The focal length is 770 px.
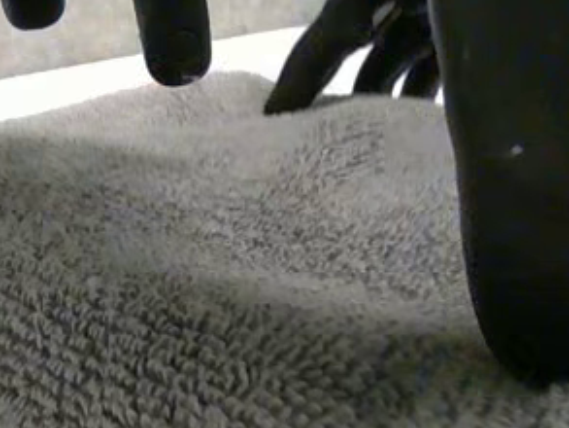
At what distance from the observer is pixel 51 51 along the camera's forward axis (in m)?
0.707

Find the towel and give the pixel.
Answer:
(187,380)

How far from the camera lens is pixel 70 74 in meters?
0.690

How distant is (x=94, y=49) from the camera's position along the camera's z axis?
742mm

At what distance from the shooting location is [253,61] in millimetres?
743
